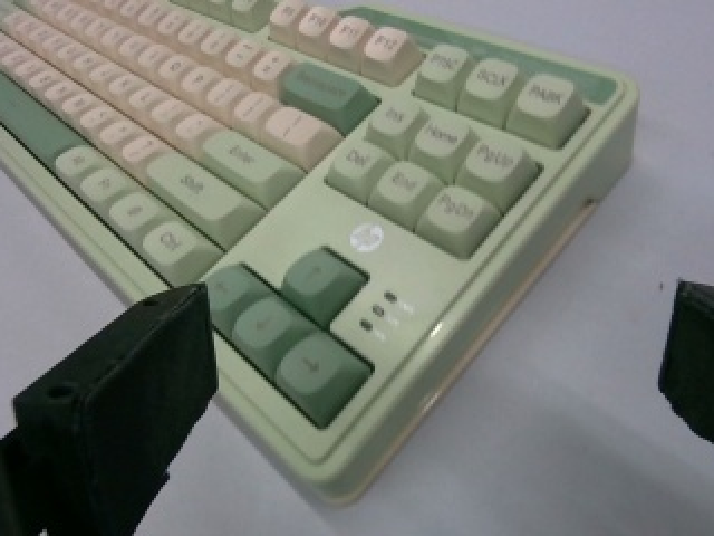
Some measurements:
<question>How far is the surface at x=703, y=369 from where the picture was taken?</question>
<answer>7.5 centimetres.</answer>
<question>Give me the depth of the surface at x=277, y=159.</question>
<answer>16.4 centimetres.</answer>
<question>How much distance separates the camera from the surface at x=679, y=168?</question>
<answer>16.1 centimetres.</answer>
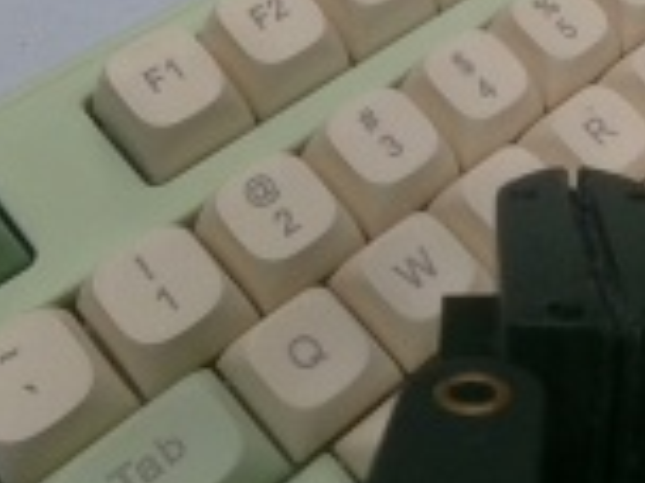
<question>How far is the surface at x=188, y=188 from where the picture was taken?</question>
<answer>14.0 centimetres.</answer>
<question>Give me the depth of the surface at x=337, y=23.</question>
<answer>14.9 centimetres.</answer>
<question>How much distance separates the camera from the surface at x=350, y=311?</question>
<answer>12.9 centimetres.</answer>
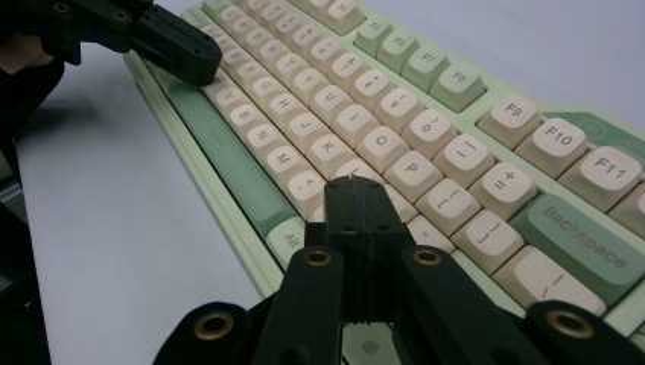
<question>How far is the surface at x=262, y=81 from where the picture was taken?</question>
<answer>18.0 centimetres.</answer>
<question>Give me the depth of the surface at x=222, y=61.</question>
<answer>19.9 centimetres.</answer>
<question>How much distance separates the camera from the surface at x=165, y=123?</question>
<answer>18.8 centimetres.</answer>
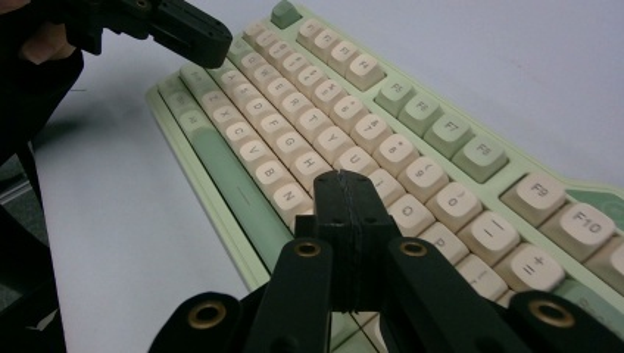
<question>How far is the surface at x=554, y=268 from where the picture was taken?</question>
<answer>11.7 centimetres.</answer>
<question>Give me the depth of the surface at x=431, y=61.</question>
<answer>24.0 centimetres.</answer>
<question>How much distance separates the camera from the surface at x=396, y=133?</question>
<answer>16.8 centimetres.</answer>
